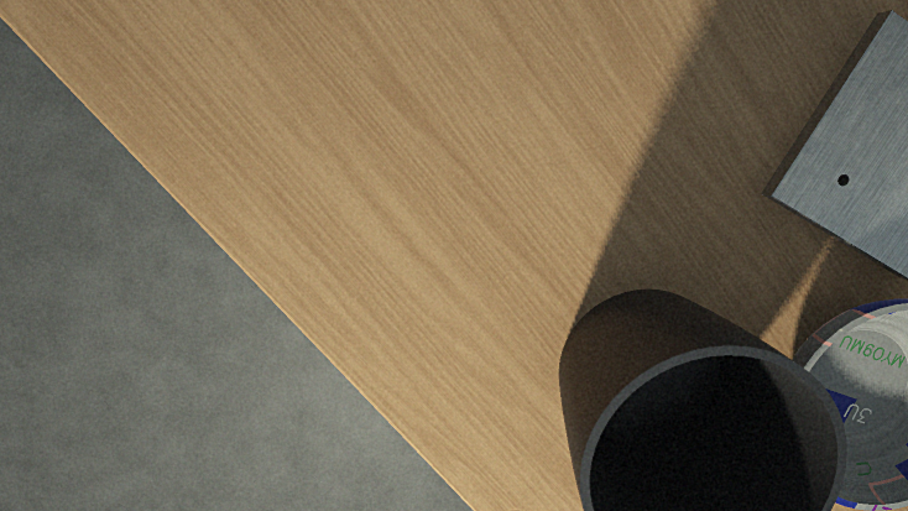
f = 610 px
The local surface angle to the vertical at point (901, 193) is 90 deg.
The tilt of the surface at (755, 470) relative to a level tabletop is 86 deg.
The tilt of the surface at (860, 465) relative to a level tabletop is 48 deg.
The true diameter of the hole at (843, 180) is 0.5 centimeters.
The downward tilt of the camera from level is 77 deg.
